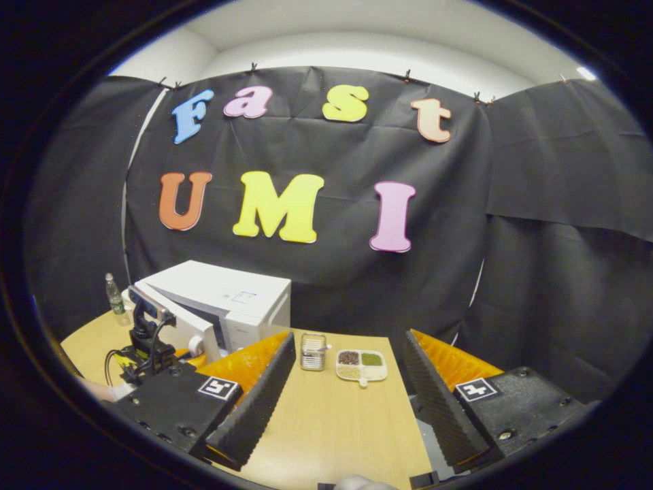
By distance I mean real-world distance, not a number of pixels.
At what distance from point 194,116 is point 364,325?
147.4 centimetres

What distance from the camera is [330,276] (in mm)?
885

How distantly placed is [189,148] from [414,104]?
1105 millimetres

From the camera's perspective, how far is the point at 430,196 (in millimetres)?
791

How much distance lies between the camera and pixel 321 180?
86.7cm

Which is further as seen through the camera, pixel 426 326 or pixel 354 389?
pixel 426 326

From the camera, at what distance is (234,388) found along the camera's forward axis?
6.5cm

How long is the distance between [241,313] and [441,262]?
796 millimetres

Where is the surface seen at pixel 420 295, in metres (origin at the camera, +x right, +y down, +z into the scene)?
(0.408, 0.249, 0.871)

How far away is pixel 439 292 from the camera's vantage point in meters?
0.848

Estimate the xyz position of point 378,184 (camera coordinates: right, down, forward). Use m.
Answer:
(0.205, -0.279, 0.826)

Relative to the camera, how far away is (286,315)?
711 mm

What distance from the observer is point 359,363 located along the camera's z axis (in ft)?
1.984

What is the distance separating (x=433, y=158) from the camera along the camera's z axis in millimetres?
769

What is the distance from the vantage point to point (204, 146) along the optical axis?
836 mm

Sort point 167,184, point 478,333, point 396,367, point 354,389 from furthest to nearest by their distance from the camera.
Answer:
point 167,184 → point 478,333 → point 396,367 → point 354,389

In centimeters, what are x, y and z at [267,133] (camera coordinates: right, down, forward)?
(-27.4, -56.3, 83.6)

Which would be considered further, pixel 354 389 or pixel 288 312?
pixel 288 312

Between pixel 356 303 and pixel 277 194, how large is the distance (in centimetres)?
62.5

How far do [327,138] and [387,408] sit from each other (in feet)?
3.633

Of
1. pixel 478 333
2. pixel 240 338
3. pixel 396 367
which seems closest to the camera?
pixel 240 338

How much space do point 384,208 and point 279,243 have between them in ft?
1.519
